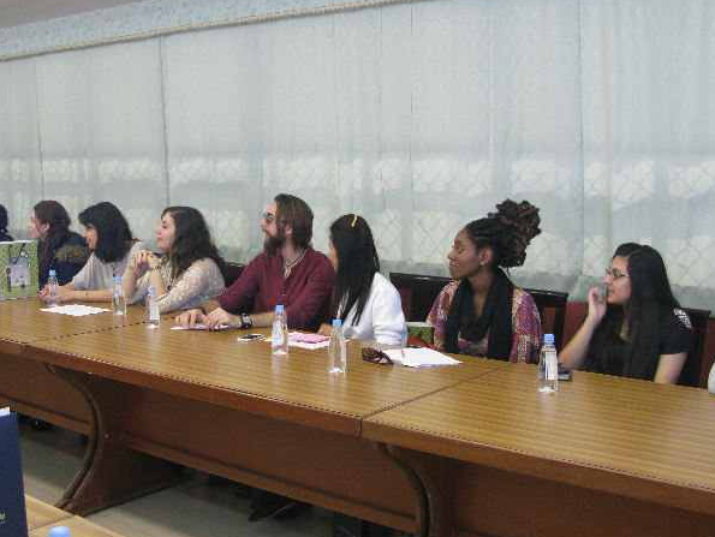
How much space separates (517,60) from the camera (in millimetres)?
3862

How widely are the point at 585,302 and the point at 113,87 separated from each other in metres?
3.65

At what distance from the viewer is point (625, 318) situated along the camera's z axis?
2.96 metres

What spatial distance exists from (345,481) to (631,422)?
0.97 meters

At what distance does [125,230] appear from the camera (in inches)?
172

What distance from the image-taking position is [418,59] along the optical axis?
417 centimetres

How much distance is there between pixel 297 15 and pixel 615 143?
1.98 metres

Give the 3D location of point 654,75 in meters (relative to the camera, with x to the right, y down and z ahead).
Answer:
(1.27, -0.83, 3.52)

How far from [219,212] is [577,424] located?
350cm

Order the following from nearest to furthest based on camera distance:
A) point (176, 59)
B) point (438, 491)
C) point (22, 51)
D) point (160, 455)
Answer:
point (438, 491), point (160, 455), point (176, 59), point (22, 51)

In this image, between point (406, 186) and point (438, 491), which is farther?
point (406, 186)

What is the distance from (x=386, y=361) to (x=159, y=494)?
1.34 m

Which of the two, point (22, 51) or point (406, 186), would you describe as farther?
point (22, 51)

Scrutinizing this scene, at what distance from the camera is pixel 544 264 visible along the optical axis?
3.85m

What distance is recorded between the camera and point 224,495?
341 cm

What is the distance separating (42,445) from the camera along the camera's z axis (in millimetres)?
4040

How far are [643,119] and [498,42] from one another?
79 centimetres

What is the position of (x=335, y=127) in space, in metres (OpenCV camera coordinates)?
(-0.12, -0.79, 4.54)

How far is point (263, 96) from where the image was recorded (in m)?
4.85

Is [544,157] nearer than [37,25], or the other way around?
[544,157]

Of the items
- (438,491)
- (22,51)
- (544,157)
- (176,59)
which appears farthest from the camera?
(22,51)

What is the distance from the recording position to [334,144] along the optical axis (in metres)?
4.56

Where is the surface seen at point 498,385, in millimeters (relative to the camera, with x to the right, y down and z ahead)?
(428, 356, 2491)
